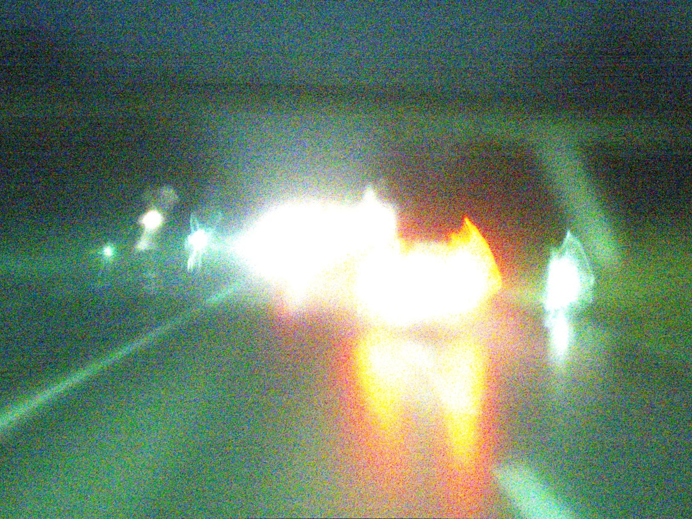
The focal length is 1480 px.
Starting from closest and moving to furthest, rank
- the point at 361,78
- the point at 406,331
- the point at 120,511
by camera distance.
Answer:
the point at 120,511
the point at 406,331
the point at 361,78

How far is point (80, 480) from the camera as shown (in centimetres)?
888

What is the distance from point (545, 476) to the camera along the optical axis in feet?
30.3

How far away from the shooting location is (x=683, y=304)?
3367 cm

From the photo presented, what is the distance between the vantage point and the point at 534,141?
4661cm

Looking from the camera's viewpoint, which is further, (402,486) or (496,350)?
(496,350)

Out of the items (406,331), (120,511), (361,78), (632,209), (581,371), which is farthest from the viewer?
(632,209)

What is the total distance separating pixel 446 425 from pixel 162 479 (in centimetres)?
1265

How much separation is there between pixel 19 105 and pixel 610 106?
60.1 feet

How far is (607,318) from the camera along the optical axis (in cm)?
3594

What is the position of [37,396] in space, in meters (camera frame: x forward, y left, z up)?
(12.93, 2.69, -1.18)

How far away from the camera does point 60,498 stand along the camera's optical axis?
27.4ft

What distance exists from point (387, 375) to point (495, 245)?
2.44 m

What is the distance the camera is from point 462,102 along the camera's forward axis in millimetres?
44708

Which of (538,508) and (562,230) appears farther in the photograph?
(562,230)

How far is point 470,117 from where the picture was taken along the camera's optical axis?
46471mm

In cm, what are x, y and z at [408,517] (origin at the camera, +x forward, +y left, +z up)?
(807, -34, -140)

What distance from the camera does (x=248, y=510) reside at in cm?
804

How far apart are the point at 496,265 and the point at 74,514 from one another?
14055mm

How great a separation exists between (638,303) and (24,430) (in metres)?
26.0

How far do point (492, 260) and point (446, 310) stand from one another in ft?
3.24

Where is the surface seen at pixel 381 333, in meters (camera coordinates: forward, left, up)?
(21.51, -0.51, -1.07)

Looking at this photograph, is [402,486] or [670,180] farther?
[670,180]
